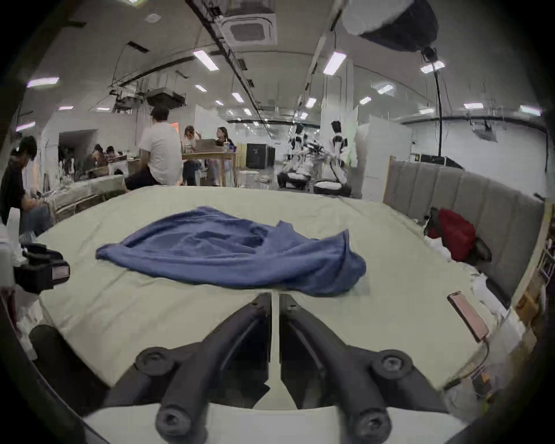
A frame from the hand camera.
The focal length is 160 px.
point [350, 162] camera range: 3.24m
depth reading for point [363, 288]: 0.30m
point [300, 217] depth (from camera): 0.66m
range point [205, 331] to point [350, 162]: 3.79m
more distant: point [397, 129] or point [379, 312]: point [397, 129]
